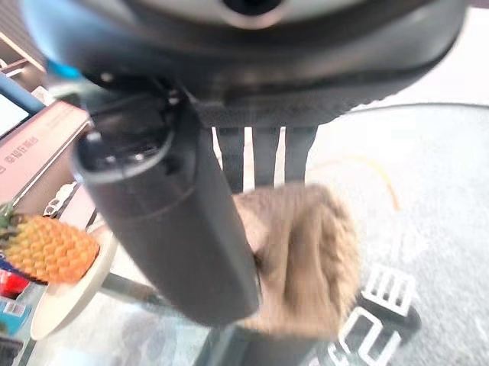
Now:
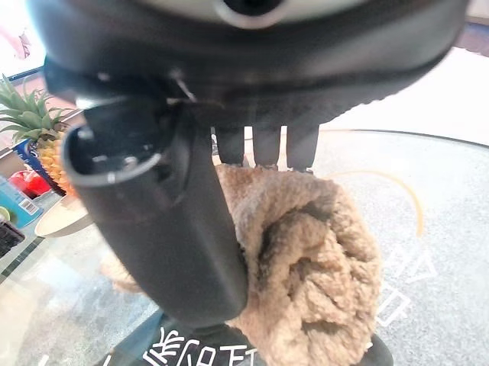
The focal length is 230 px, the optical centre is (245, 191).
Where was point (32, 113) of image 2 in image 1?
out of view
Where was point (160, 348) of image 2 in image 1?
out of view
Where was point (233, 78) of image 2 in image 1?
on the gripper
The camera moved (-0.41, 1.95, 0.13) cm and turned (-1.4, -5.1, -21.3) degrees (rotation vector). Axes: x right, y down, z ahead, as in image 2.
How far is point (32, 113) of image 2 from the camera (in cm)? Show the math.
Same point in image 1: out of view, so can't triangulate
Depth by eye ~ 38.7 cm
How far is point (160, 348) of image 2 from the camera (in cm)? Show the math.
Same point in image 1: out of view, so can't triangulate
Depth by eye ~ 15.4 cm
